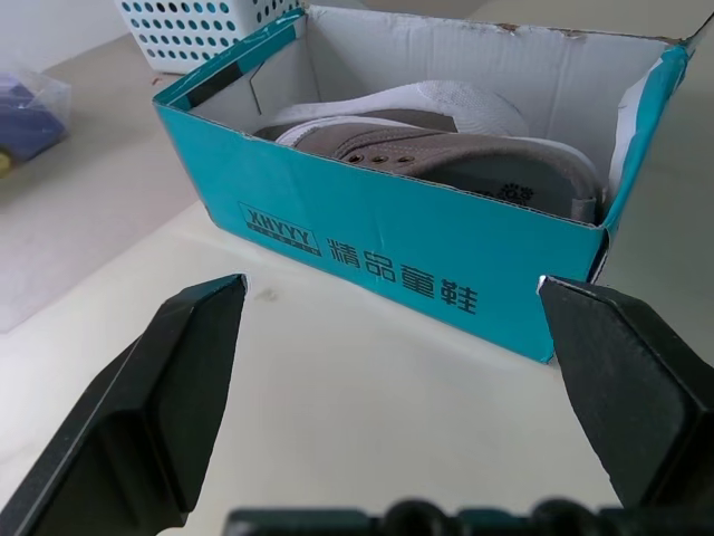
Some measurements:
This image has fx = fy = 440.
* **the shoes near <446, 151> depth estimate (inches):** 8
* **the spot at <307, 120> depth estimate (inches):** 11
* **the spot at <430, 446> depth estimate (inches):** 7
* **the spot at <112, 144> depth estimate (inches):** 16
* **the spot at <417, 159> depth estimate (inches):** 8
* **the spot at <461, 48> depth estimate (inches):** 10
